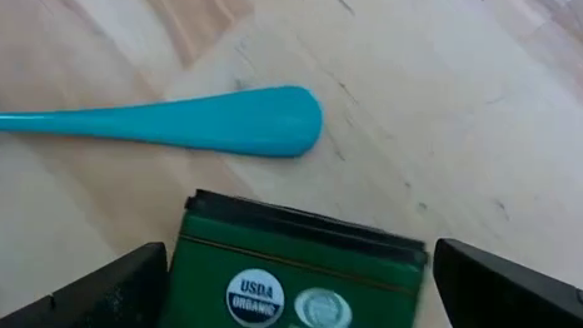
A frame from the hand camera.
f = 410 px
Q1. If the gripper moves 4.2 centimeters in the direction it points, is it still short of the turquoise spoon handle at pixel (143,122), or not?
A: No
B: Yes
A1. A: No

Q2. Looking through the gripper camera, what's the vertical distance between the gripper's aim line and the turquoise spoon handle at pixel (143,122)?
A: 3.3 centimeters down
B: 3.3 centimeters up
A2. B: 3.3 centimeters up

Q3. what in-plane offset gets the end effector aligned with the green spice tin at pixel (287,316) in the wrist cam view
A3. 0.7 centimeters to the left and 0.2 centimeters down

Q4. What's the camera's distance to the green spice tin at pixel (287,316)?
A: 19.8 centimeters
B: 9.2 centimeters
A4. B: 9.2 centimeters

